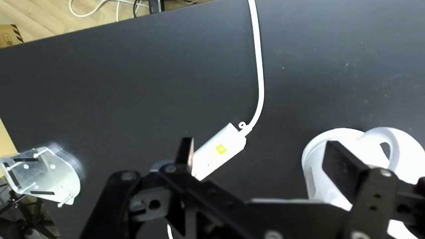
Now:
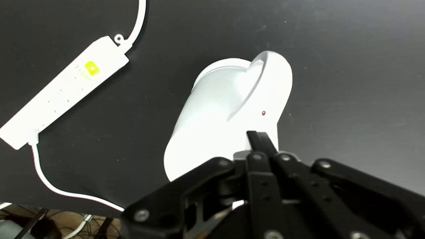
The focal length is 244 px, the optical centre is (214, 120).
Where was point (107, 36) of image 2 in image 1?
[230, 123]
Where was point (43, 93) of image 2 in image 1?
hidden
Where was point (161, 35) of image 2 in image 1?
[274, 117]
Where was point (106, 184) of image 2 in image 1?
out of view
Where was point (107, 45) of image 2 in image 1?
[231, 130]
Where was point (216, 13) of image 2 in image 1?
[322, 96]
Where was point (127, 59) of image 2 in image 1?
[246, 139]
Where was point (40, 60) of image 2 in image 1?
[175, 146]
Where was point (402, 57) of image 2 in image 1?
out of view
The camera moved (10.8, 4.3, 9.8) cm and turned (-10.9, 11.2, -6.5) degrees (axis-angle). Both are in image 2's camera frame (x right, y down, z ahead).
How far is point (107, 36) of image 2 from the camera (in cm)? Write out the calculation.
In image 1: (230, 123)
Lens distortion: small
With the camera's turn undone = (230, 123) rotated by (10.9, -11.2, 6.5) degrees = (184, 75)
Shift in x = 184 − 107 = 77 px
Pixels from centre = 184 − 214 = -30 px
Depth = (focal length × move right − pixels from centre × move ahead) ÷ shift = (244 × 10.8 − (-30) × 9.8) ÷ 77 = (2635.2 − (-294)) ÷ 77 = 2929.2 ÷ 77 = 38.0 cm
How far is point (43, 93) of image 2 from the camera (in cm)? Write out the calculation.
In image 1: hidden, so can't triangulate
Depth by eye ≈ 42.9 cm
